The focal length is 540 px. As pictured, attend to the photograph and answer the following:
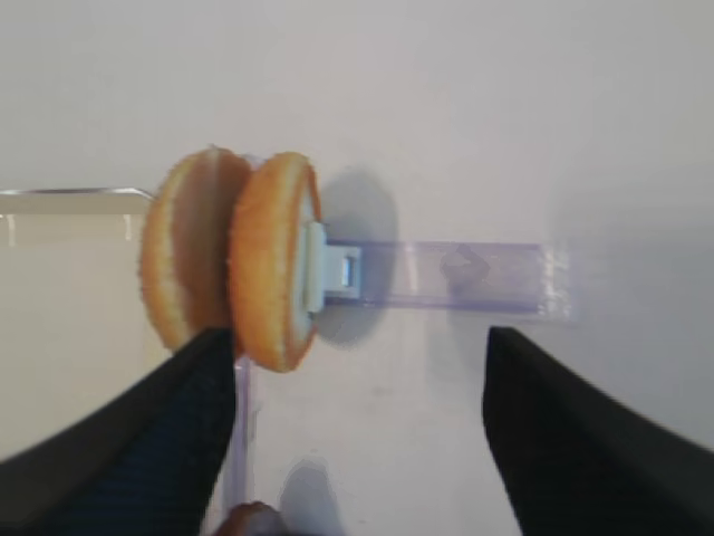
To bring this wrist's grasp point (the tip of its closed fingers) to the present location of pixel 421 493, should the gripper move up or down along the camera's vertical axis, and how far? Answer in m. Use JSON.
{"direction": "down", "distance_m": 0.095}

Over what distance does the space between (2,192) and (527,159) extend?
28.5cm

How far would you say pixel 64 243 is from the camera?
12.75 inches

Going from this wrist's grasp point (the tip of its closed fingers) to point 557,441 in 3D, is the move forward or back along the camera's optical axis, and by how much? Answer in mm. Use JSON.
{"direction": "back", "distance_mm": 39}

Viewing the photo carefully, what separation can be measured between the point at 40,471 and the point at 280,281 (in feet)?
0.432

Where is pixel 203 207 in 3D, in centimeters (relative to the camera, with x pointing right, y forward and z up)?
(-6.2, 21.8, 1.7)

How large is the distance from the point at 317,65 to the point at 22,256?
0.209 metres

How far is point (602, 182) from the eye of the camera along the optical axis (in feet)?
0.862

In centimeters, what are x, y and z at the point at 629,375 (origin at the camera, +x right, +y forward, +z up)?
(12.5, 25.5, -5.8)

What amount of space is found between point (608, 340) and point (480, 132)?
0.386 ft

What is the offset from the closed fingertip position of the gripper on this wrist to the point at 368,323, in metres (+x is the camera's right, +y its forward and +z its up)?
(0.005, 0.160, -0.012)

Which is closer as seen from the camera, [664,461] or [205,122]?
[664,461]

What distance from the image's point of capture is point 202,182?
0.218 m

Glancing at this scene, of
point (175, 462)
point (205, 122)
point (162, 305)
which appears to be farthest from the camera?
point (205, 122)

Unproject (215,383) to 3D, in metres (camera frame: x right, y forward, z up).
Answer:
(-0.028, 0.107, -0.026)

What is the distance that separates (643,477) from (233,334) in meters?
0.180

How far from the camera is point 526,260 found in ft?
0.878

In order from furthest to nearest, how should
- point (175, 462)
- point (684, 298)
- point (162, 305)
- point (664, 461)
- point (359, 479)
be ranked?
1. point (359, 479)
2. point (684, 298)
3. point (162, 305)
4. point (175, 462)
5. point (664, 461)

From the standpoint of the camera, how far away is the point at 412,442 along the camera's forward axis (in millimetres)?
274

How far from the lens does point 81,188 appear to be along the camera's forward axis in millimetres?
323

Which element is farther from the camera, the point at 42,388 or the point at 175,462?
the point at 42,388

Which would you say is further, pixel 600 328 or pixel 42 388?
pixel 42 388

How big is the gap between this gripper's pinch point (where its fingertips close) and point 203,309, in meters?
0.111

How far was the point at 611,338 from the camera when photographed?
25.7cm

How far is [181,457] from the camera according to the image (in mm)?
90

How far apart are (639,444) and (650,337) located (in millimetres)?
206

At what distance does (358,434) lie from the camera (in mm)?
280
